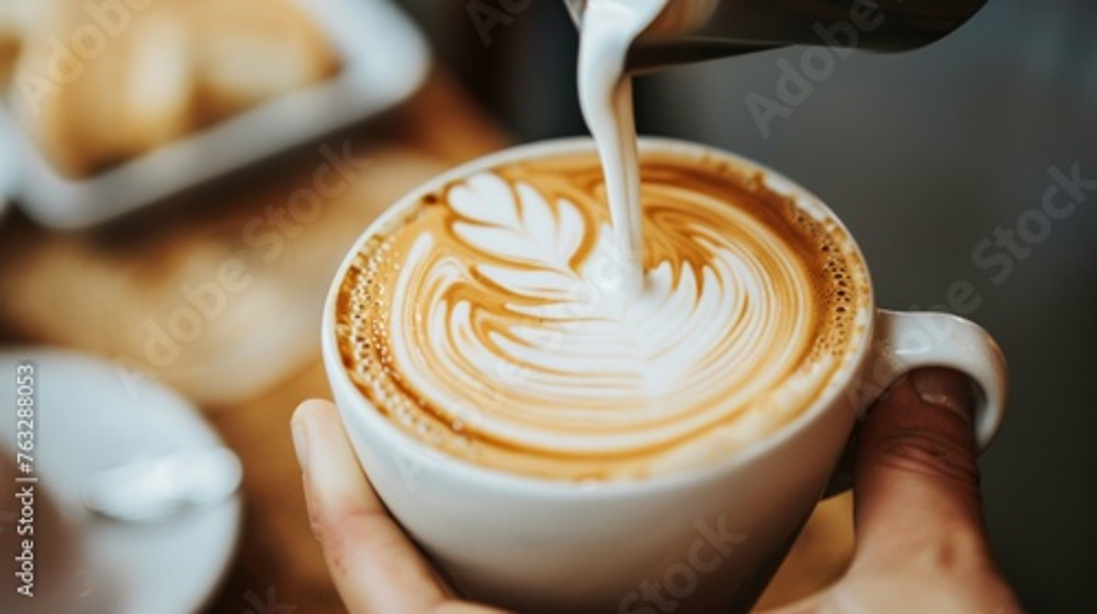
Looking at the spot at [240, 308] and the cup handle, what sits nearer the lens is the cup handle.
Depth-wise, of the cup rim and the spot at [468, 145], the nearer is the cup rim.
Measured from the camera, the spot at [709, 20] is 32 centimeters away.
Along the camera's viewing axis, the spot at [722, 273] is 35 centimeters out.
The distance of the cup rim seen at [562, 483] from the cup handle seen at [940, 351] is about 8 centimeters.
Going straight from the spot at [468, 145] to the spot at [709, 20] covers 16 centimeters.
